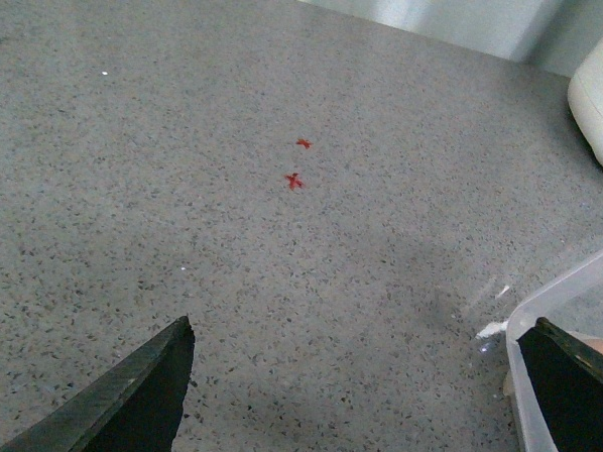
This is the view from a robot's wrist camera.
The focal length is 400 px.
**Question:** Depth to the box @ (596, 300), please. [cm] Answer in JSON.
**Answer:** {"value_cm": 27.8}

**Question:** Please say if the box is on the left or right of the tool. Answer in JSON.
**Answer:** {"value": "right"}

